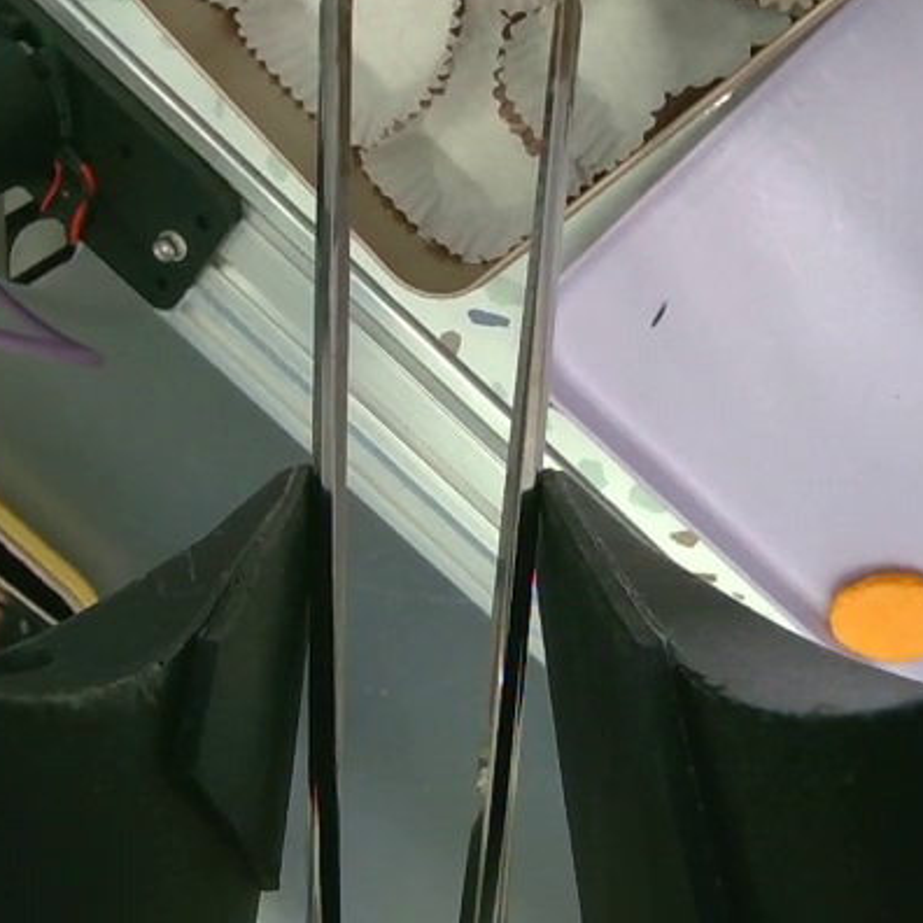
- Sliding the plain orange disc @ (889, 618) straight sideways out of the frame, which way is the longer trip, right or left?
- Left
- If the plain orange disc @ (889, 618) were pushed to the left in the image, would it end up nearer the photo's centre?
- Yes
